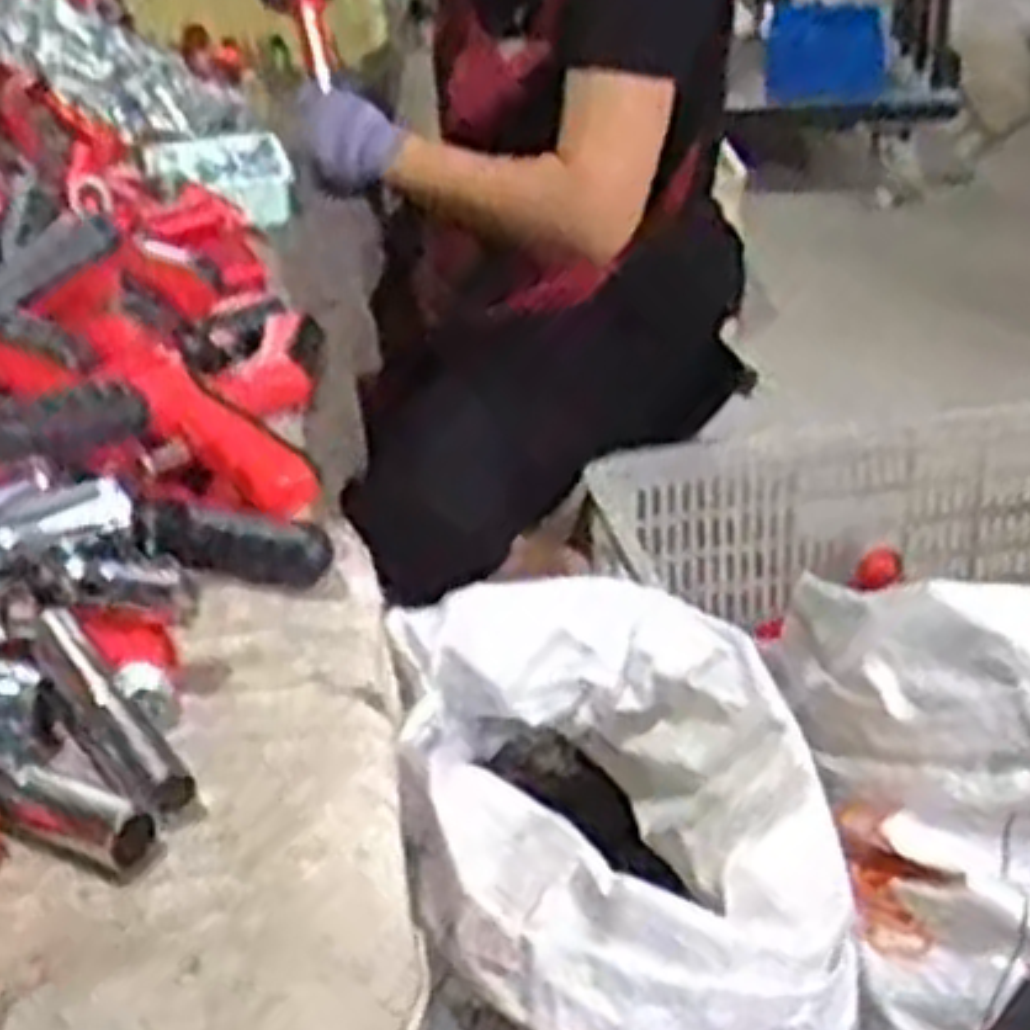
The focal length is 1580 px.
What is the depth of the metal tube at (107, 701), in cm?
71.7
